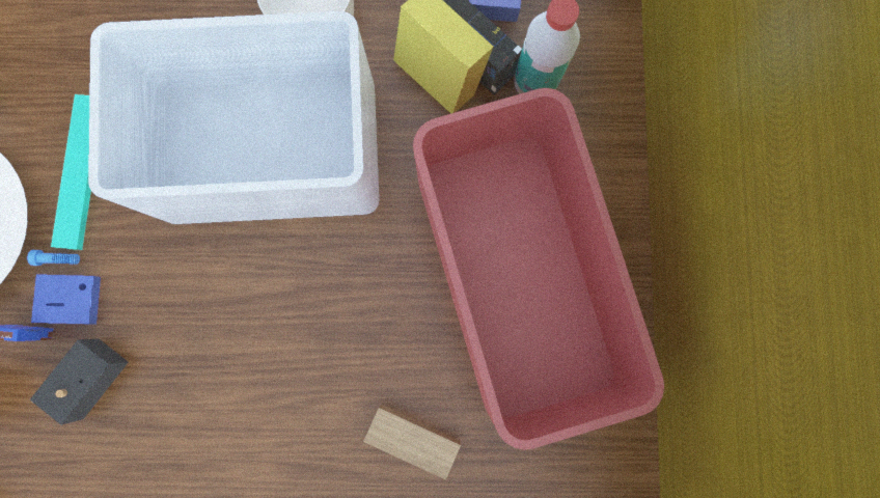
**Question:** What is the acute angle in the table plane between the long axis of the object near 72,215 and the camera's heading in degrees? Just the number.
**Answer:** 5

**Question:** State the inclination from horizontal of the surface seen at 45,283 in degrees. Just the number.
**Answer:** 0

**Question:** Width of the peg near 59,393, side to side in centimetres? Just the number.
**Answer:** 0.8

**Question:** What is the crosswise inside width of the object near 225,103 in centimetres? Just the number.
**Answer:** 16.0

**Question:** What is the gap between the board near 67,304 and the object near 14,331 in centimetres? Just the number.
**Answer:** 0.6

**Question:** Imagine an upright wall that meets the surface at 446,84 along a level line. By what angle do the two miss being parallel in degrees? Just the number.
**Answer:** 13

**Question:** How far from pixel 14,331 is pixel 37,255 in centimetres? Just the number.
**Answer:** 10.1

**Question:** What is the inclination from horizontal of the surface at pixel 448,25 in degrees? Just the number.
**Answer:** 13

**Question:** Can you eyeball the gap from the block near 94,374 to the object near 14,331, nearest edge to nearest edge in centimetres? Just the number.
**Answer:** 4.4

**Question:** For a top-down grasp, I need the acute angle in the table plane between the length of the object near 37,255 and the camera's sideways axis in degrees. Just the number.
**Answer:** 2

